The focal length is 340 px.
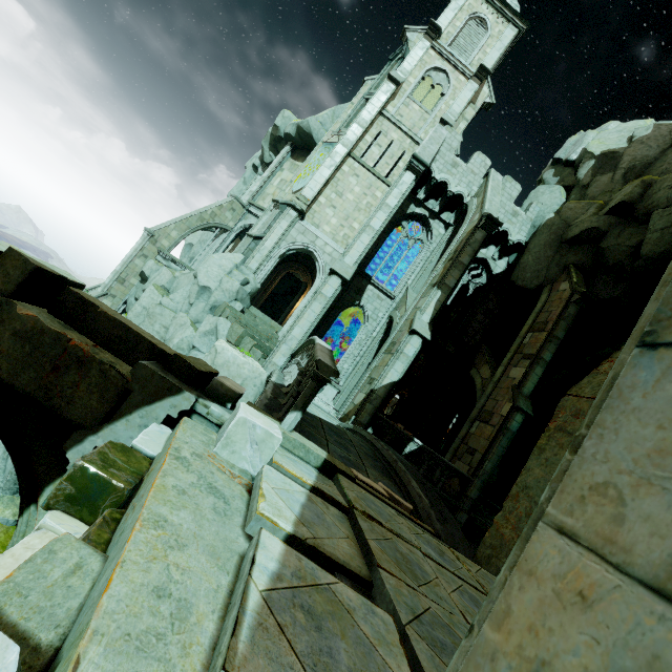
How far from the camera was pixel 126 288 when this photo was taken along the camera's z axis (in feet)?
73.0

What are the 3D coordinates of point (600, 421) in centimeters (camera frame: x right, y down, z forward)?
(56, 18, 72)

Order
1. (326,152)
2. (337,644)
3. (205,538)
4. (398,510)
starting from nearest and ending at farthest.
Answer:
(337,644) → (205,538) → (398,510) → (326,152)

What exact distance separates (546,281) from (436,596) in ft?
65.1

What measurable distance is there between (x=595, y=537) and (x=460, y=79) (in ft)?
93.7

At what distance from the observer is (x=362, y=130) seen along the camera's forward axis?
66.3 feet

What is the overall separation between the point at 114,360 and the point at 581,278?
20.4 meters

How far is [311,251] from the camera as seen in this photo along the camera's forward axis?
19.7 meters

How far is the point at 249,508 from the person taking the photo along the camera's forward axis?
2432 millimetres

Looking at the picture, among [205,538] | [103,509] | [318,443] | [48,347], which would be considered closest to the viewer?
[205,538]

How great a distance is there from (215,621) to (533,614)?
1.50 meters

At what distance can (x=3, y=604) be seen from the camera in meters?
1.34

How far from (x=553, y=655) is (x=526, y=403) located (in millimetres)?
16891

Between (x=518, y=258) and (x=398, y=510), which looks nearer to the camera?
(x=398, y=510)

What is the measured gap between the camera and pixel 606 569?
55cm

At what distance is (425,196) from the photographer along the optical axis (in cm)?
2077

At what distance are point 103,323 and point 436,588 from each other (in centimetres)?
437

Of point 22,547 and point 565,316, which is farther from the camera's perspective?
point 565,316

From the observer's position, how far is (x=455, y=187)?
20.1 metres

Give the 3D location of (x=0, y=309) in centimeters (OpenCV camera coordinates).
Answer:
(-350, -28, 351)

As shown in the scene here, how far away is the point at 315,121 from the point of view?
24906 mm

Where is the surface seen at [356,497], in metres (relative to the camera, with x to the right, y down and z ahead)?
(0.22, 1.74, 3.62)

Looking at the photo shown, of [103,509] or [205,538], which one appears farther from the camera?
[103,509]
